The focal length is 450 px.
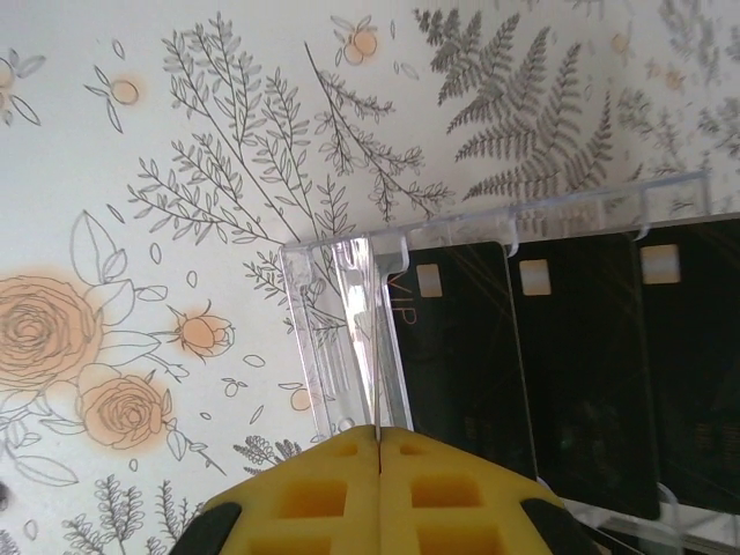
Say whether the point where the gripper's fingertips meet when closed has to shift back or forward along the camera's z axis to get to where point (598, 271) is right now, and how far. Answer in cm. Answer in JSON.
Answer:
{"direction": "forward", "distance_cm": 3.4}

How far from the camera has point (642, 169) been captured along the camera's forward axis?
24.2 cm

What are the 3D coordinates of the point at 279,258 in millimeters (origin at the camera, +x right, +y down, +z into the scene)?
(-37, -7, 179)

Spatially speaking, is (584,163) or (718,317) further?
(584,163)

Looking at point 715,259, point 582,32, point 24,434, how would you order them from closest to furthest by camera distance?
point 715,259 → point 24,434 → point 582,32

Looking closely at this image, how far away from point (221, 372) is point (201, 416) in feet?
0.06

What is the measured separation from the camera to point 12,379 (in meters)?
0.15

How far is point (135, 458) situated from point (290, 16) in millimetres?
178

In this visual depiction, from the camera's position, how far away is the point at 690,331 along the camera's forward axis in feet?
0.40

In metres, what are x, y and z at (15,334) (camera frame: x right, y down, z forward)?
(-0.121, 0.019, 0.151)

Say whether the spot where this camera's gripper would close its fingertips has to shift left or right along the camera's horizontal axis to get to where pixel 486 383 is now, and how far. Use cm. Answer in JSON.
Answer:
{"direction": "right", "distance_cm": 3.7}

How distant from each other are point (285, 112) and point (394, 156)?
0.05 meters

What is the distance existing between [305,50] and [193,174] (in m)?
0.07

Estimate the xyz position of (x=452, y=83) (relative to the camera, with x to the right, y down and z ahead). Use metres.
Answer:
(0.035, -0.086, 0.201)

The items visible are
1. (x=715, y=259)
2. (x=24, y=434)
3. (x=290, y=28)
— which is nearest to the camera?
(x=715, y=259)

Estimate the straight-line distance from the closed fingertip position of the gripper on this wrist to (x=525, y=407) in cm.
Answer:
6.8

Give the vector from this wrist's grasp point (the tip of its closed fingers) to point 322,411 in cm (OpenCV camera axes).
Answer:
(-2.3, 2.0, 9.6)

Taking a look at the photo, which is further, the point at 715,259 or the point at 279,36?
the point at 279,36

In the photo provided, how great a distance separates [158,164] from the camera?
0.533 feet

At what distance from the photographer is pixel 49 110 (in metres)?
0.15

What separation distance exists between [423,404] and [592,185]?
0.479 feet

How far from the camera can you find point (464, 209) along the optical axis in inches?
8.13

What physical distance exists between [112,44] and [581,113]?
20.8 centimetres

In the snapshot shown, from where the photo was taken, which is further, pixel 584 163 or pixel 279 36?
pixel 584 163

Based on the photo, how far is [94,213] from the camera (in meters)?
0.16

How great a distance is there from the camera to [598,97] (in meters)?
0.23

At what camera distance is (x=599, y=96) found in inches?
9.02
